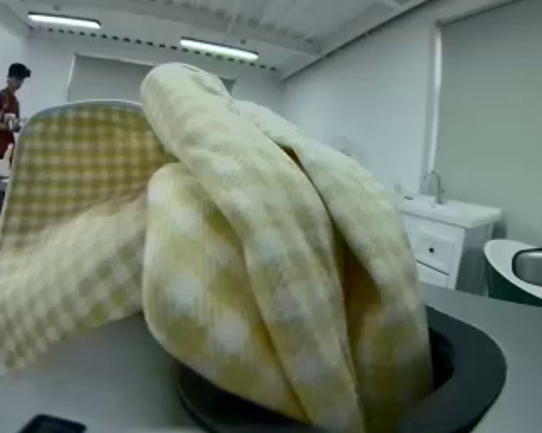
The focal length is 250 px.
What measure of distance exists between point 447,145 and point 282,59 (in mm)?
3714

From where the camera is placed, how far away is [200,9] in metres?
2.725

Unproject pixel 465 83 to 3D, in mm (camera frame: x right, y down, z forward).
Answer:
(1638, -1073, 1540)

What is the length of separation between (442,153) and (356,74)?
62.43 inches

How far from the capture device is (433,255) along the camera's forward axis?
56.85 inches

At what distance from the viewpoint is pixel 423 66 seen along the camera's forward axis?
1780 millimetres

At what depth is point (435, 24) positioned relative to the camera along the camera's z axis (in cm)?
159.3

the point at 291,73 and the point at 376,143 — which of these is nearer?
the point at 376,143

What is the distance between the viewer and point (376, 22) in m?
2.102

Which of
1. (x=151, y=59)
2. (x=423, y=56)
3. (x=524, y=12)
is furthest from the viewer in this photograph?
(x=151, y=59)

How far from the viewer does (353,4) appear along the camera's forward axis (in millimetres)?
2123

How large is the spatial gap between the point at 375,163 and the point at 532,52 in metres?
1.845

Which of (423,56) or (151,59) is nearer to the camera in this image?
(423,56)

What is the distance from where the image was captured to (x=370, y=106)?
2.559 metres

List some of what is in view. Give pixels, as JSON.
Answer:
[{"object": "cloth", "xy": [237, 257]}]

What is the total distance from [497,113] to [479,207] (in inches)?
30.19

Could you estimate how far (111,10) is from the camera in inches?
98.60

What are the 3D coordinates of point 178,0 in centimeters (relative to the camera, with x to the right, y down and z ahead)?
(-136.5, -266.1, 254.5)
